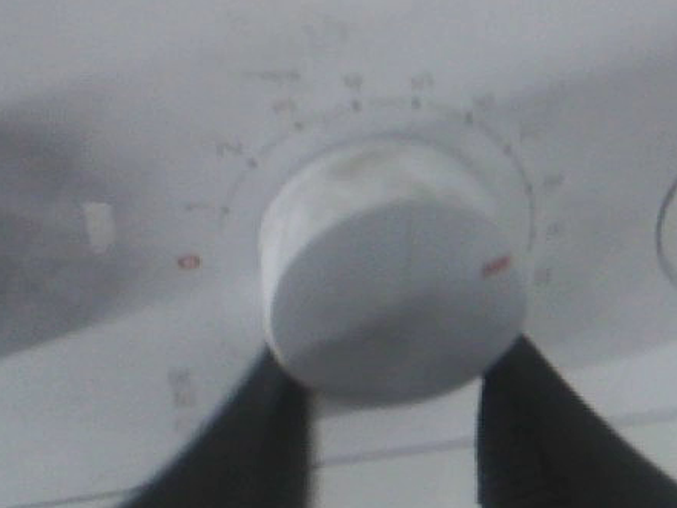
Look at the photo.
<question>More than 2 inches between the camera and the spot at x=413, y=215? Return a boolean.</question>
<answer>true</answer>
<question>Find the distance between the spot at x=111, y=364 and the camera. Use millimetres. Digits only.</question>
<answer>121</answer>
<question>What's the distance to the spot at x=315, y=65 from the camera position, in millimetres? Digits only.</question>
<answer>100</answer>
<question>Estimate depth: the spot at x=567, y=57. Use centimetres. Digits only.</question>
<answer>10.4</answer>
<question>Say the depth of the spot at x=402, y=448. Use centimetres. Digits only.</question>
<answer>14.0</answer>
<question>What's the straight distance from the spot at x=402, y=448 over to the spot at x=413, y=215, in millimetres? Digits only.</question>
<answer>60</answer>
